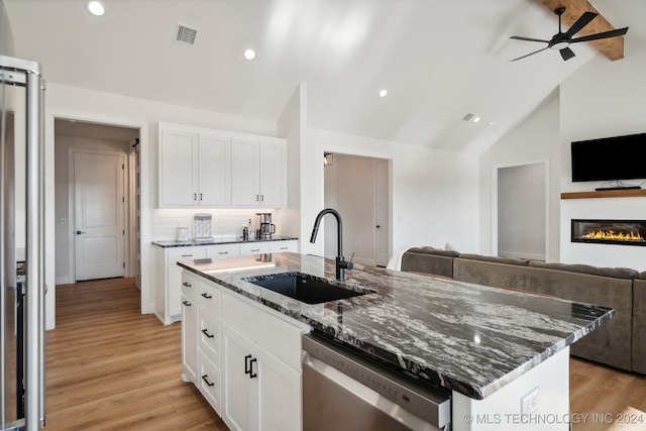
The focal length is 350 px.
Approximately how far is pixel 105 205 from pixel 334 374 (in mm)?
7174

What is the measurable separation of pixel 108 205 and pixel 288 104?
4.27 m

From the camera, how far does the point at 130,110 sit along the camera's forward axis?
4391 millimetres

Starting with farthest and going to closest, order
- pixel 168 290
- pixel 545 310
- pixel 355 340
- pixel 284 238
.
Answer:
pixel 284 238 → pixel 168 290 → pixel 545 310 → pixel 355 340

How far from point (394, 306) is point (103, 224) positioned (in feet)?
23.2

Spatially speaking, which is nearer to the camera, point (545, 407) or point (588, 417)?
point (545, 407)

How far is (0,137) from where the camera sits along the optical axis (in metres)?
1.04

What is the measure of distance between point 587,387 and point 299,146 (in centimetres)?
408

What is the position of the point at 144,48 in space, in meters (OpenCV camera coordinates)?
(-1.93, -1.81, 3.81)

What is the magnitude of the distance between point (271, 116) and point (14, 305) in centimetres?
465

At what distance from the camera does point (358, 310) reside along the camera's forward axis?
1.34 m

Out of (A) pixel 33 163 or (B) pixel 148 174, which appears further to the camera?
(B) pixel 148 174

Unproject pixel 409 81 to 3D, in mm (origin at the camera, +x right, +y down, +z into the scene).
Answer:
(1315, -2045, 5344)

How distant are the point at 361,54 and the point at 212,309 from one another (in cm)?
385

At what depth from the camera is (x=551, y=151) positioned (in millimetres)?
7156

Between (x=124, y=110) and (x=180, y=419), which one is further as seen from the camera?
(x=124, y=110)

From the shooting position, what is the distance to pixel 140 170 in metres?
4.52

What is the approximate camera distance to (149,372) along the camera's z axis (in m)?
2.88

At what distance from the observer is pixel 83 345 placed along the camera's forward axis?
3467 millimetres

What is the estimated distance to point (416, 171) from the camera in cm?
738

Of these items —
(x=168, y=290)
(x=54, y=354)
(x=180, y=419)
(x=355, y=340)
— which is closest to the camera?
(x=355, y=340)

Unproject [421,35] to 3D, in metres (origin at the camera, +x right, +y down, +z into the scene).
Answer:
(1.28, -2.33, 4.55)

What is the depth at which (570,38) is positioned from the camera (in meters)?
4.11
